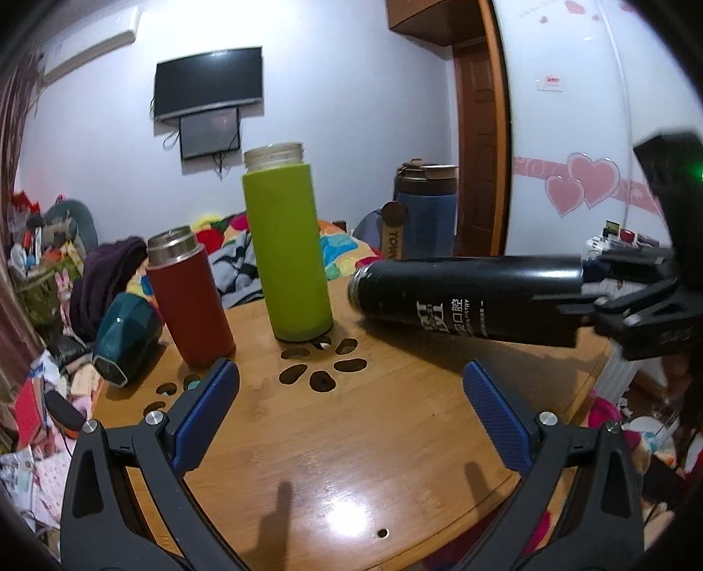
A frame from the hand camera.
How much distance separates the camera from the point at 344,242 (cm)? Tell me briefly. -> The z-distance from the camera to the point at 344,242 is 84.0cm.
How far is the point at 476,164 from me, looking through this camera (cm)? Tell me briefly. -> The z-distance from the camera to the point at 476,164 is 206.0cm.
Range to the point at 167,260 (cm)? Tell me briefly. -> Seen from the camera, the point at 167,260 lies at a depth of 17.9cm.
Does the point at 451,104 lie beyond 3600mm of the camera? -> no
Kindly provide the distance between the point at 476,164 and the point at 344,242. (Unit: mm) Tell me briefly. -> The straight-line distance between the point at 476,164 and the point at 344,242 is 1915mm.
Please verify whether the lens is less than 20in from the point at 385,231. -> yes
